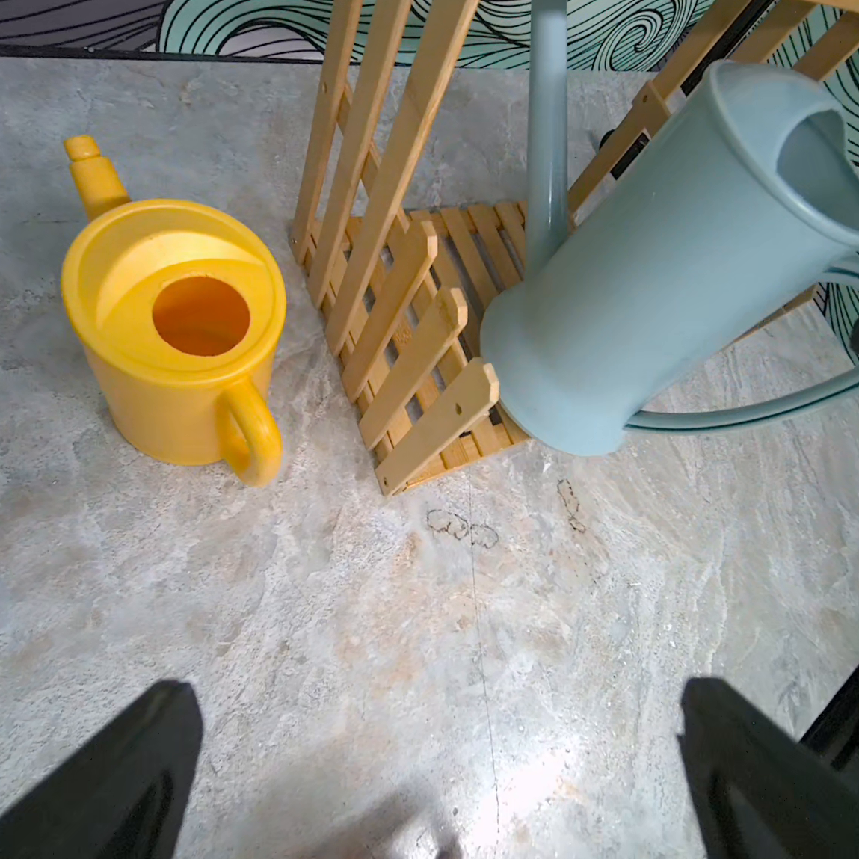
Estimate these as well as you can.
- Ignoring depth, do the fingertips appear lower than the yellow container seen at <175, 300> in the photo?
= yes
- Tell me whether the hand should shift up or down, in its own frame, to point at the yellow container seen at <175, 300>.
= up
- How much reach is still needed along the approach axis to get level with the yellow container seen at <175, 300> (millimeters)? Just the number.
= 179
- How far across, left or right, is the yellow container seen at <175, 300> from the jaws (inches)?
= 5.0 to the left
